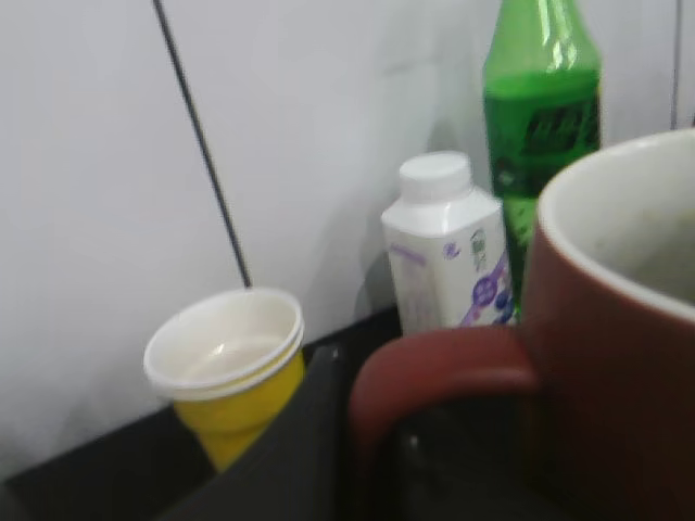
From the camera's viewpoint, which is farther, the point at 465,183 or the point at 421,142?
the point at 421,142

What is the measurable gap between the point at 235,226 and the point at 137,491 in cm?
14.3

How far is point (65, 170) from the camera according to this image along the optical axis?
26.2cm

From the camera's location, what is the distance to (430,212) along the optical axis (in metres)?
0.278

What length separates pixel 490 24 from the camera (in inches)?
13.73

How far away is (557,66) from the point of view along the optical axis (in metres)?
0.264

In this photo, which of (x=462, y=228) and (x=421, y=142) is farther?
(x=421, y=142)

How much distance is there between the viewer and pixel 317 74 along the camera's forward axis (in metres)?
0.304

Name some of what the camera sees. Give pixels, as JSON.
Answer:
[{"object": "yellow paper cup", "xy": [227, 370]}]

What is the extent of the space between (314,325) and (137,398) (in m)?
0.113

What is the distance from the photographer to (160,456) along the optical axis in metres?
0.281

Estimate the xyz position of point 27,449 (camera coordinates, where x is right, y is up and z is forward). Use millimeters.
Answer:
(-172, -112, 290)

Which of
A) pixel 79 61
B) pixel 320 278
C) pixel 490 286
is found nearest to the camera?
pixel 79 61

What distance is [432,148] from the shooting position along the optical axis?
35.5 cm

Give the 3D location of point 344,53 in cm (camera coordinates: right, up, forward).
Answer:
(-0.2, 10.9, 30.8)

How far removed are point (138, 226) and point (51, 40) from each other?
0.311 ft

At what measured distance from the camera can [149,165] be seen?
277 millimetres

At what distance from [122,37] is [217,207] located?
9.6 cm
